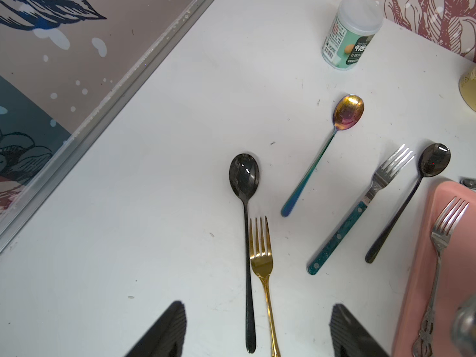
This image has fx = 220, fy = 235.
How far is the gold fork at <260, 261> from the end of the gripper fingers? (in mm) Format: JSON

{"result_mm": 166}

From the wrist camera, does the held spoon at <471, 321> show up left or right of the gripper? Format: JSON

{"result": "right"}

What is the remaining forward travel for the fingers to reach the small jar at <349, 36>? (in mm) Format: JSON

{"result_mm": 319}

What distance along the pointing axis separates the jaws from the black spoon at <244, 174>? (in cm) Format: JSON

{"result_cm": 18.8}

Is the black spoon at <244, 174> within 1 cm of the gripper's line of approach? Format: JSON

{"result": false}

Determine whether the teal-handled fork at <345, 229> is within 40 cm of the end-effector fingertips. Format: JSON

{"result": true}

